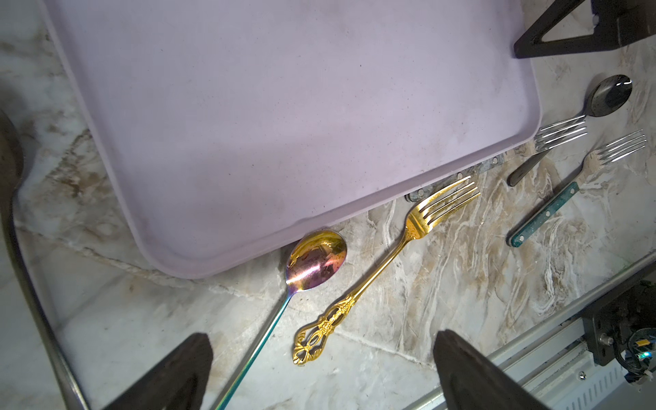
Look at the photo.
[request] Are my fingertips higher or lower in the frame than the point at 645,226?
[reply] Lower.
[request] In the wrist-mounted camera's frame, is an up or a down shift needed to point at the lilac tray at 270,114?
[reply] Up.
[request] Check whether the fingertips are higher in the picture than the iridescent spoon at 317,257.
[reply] No.
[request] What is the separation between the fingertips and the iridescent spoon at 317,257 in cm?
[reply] 7.5cm.
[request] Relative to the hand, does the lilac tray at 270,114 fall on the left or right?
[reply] Left.
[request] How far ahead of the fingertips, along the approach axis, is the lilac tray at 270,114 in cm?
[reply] 12.1cm.
